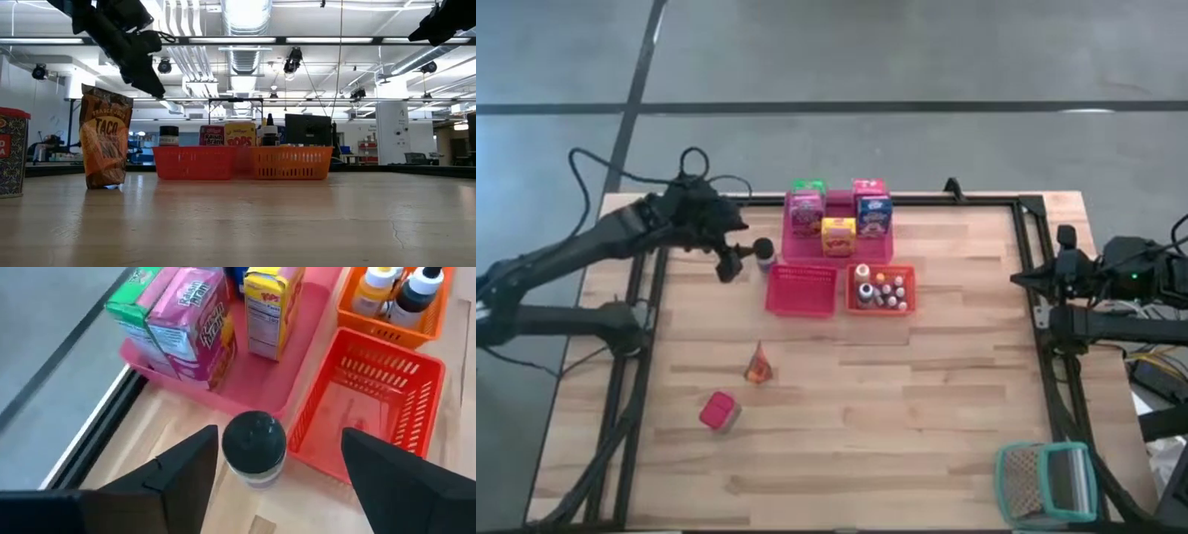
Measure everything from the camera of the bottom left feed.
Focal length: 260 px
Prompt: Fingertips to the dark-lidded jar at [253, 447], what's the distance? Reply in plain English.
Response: The straight-line distance between the gripper tips and the dark-lidded jar at [253, 447] is 7.2 centimetres.

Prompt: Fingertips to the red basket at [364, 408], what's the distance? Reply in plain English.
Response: The straight-line distance between the gripper tips and the red basket at [364, 408] is 22.3 centimetres.

